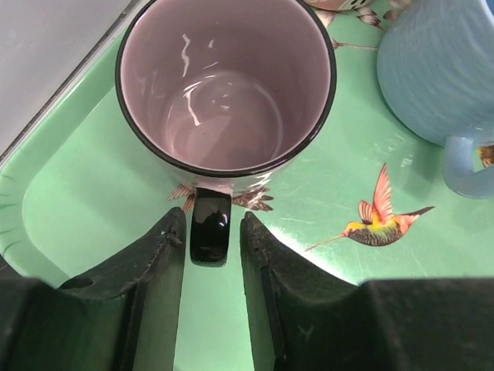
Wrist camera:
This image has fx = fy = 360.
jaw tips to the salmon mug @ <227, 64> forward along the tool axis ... 6.3 cm
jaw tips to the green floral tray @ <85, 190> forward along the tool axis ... 5.2 cm
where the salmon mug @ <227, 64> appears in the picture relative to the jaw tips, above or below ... above
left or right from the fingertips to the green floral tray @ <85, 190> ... left
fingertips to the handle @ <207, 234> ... 1.5 cm
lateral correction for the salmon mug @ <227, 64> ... right 0.7 cm
